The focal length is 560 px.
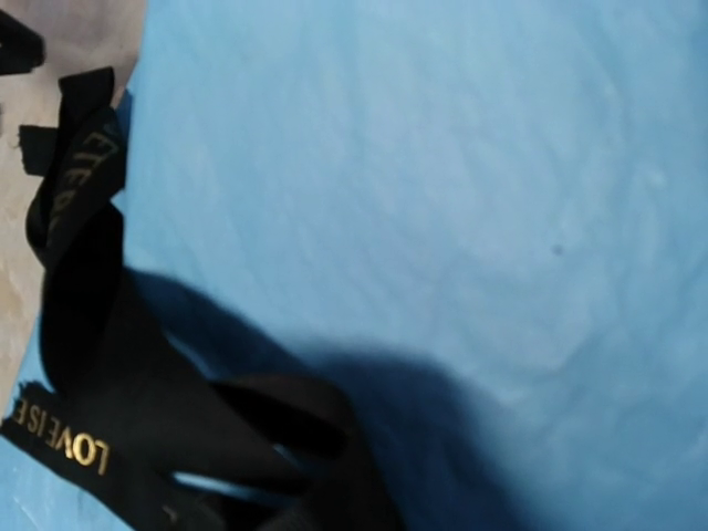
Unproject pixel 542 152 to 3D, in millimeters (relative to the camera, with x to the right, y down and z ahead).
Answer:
(34, -20, 94)

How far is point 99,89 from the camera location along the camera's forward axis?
0.634ft

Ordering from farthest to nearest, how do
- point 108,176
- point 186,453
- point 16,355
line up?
point 16,355
point 108,176
point 186,453

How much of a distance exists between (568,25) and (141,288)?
0.11 m

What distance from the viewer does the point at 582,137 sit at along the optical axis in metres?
0.09

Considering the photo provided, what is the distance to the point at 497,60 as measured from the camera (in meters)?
0.09

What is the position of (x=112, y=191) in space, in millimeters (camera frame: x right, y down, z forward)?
(-69, -21, 156)

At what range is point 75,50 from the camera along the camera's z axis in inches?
10.13

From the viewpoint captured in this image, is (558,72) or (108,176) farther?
(108,176)

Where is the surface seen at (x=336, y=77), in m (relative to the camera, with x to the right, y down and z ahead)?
(-0.002, -0.036, 0.104)

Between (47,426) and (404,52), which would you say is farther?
(47,426)

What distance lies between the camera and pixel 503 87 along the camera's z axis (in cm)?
9.3

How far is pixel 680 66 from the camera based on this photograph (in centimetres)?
7.8

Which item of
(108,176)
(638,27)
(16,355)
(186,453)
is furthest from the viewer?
(16,355)

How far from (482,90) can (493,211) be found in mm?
22

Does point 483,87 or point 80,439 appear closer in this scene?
point 483,87

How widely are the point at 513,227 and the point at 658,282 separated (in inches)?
1.10

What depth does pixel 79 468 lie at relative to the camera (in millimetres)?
164

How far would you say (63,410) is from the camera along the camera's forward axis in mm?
173

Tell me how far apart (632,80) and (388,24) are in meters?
0.04

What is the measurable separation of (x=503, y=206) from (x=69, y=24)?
0.27 meters

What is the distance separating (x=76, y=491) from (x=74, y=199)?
0.09 m

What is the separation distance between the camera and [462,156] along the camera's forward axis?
100 millimetres
